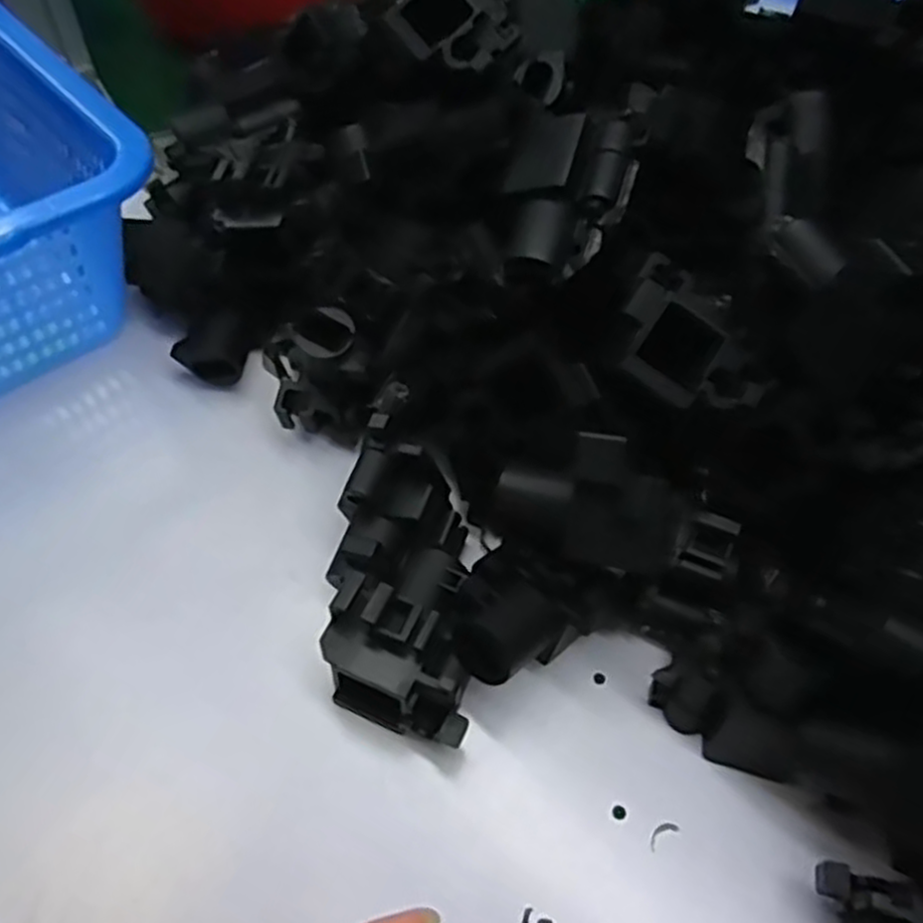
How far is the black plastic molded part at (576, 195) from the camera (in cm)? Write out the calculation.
Opposite edges: (553, 114), (553, 279)
Actual size ≈ 7.4 cm
Size in the image = 279 − 114 = 165 px
Focal length ≈ 770 px
Distance from the camera = focal length × actual size ÷ size in the image = 770 × 7.4 ÷ 165 = 34.5 cm
